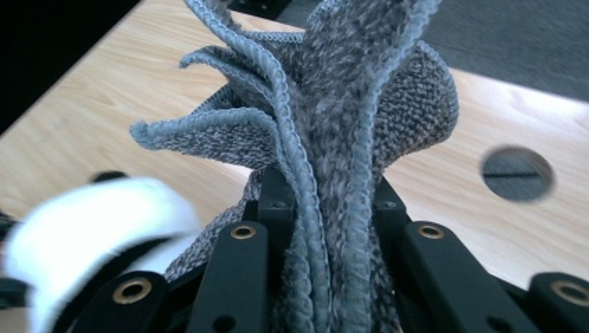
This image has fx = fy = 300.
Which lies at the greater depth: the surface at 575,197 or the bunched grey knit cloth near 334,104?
I'd go with the surface at 575,197.

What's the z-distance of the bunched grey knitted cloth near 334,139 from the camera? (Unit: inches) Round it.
That's 3 in.

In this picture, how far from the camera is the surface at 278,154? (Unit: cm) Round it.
10 cm.

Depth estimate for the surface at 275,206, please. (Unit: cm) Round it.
It's about 8 cm away.

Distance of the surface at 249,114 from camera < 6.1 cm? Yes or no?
no

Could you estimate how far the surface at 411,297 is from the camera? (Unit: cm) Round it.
7 cm from the camera.

